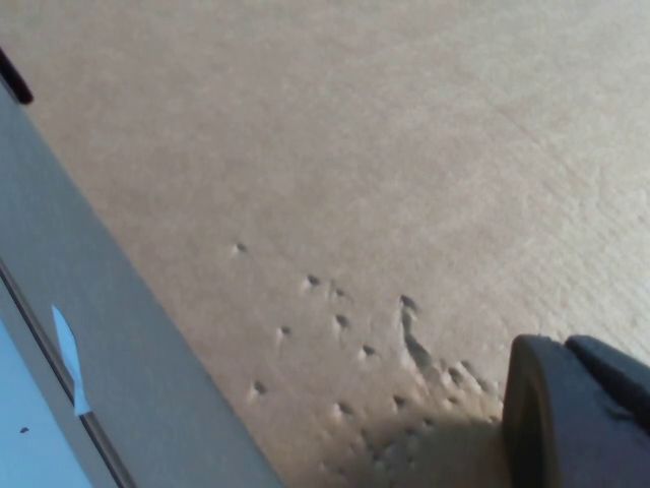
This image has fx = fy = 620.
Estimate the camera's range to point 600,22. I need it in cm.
24.9 cm.
